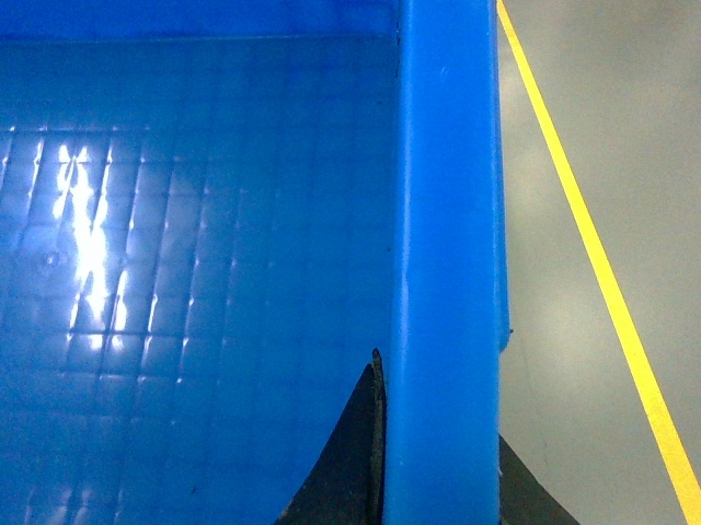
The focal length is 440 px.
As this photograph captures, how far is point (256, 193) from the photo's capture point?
0.242 meters

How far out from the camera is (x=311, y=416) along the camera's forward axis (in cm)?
21.3

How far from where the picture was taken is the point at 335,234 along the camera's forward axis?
0.236m

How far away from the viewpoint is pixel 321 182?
239 mm

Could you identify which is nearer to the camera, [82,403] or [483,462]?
[483,462]

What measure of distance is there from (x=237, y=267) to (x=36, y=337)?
0.117 m

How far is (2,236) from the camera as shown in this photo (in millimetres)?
261

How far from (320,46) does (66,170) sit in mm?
169

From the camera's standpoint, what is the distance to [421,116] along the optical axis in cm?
7.1

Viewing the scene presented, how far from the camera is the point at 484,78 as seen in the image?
0.073 metres

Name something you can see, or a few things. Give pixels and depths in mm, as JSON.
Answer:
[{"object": "box", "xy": [198, 275], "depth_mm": 241}]

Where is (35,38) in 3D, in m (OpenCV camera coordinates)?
(-0.207, -0.150, 0.281)

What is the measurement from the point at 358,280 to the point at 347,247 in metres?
0.019

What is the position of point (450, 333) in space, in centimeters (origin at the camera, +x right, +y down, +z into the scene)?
(1.4, 0.9, 6.5)

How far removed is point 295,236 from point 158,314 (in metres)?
0.085

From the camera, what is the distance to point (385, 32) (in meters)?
0.261

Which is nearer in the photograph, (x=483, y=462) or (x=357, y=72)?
(x=483, y=462)
